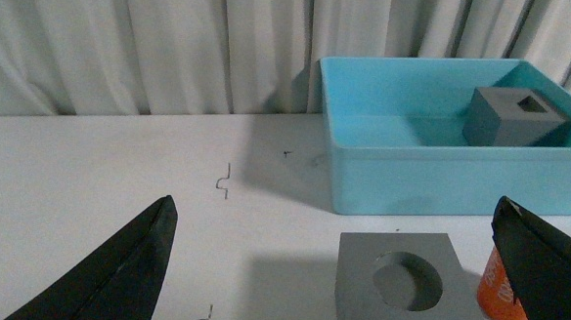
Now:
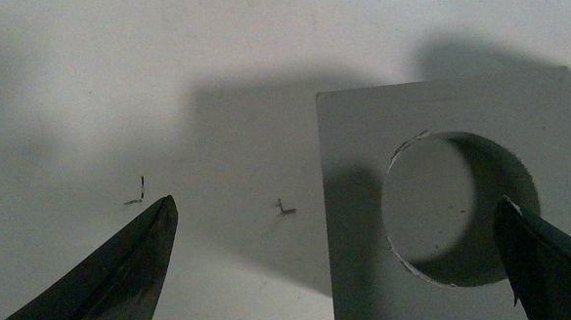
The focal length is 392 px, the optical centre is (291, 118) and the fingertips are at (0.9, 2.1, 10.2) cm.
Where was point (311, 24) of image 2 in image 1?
[325, 234]
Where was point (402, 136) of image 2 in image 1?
[380, 250]
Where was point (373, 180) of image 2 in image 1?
[367, 265]
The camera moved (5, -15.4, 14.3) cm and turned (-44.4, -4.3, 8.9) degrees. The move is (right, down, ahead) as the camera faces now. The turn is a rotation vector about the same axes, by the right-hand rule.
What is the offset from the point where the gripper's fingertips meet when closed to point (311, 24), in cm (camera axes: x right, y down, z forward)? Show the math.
Match in image 1: (325, 234)
Lens distortion: small
Corrected for the turn = (325, 234) rotated by (44.4, 4.3, -8.9) degrees = (354, -100)
Disparity in y = -100 - 24 = -124 px
Pixels from centre = -100 - 118 = -218 px
Depth = (focal length * move down - pixels from centre * move ahead) / disparity = (392 * (-15.4) - (-218) * 14.3) / (-124) = (-6036.8 - (-3117.4)) / (-124) = -2919.4 / (-124) = 23.5 cm
Right of the camera = (x - centre x) * depth / focal length = (311 - 291) * 23.5 / 392 = 1.2 cm
Down from the camera = (y - centre y) * depth / focal length = (24 - 118) * 23.5 / 392 = -5.6 cm
Offset = (right, down, depth) - fingertips = (1.2, -5.6, 23.5) - (0.9, 2.1, 10.2) = (0.3, -7.7, 13.3) cm
Would the fingertips close on that exact spot? no
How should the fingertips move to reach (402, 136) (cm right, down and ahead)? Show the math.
Match in image 1: (380, 250)
Lens distortion: small
Corrected for the turn = (380, 250) rotated by (44.4, 4.3, -8.9) degrees = (415, -92)
Disparity in y = -92 - 136 = -228 px
Pixels from centre = -92 - 118 = -210 px
Depth = (focal length * move down - pixels from centre * move ahead) / disparity = (392 * (-15.4) - (-210) * 14.3) / (-228) = (-6036.8 - (-3003)) / (-228) = -3033.8 / (-228) = 13.3 cm
Right of the camera = (x - centre x) * depth / focal length = (402 - 291) * 13.3 / 392 = 3.8 cm
Down from the camera = (y - centre y) * depth / focal length = (136 - 118) * 13.3 / 392 = 0.6 cm
Offset = (right, down, depth) - fingertips = (3.8, 0.6, 13.3) - (0.9, 2.1, 10.2) = (2.9, -1.5, 3.1) cm
Would the fingertips close on that exact spot? no
